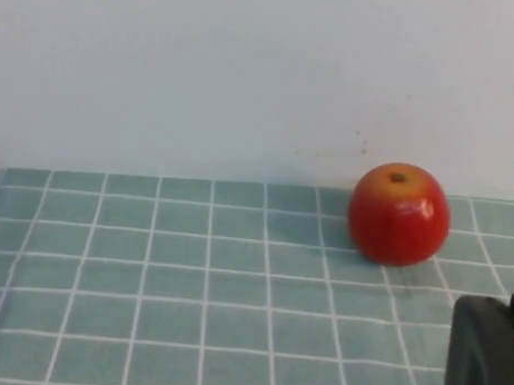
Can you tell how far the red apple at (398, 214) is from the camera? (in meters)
0.51m
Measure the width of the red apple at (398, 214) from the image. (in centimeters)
8cm
